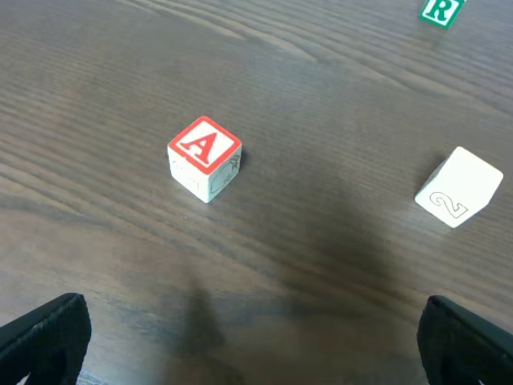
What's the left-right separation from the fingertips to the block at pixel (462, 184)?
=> Right 11.9 centimeters.
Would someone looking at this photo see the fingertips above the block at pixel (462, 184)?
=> Nope.
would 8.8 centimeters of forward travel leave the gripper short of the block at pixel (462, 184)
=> Yep.
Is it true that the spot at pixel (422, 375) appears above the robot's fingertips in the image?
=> Nope.
